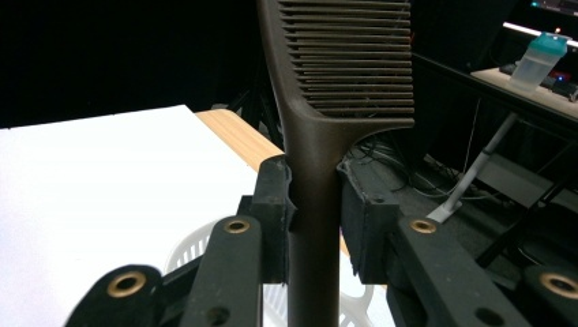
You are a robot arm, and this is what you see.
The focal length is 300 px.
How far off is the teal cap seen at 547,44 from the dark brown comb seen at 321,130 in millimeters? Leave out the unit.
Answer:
1113
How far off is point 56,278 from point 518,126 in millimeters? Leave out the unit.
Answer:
1672
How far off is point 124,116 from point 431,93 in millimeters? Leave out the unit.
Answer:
1398
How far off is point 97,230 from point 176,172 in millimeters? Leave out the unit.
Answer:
121
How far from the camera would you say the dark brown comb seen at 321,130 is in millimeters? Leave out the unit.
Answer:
80
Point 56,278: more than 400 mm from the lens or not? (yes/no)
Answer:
No.
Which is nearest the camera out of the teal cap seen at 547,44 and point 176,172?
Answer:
point 176,172
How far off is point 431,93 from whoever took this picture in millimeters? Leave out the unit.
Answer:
1448
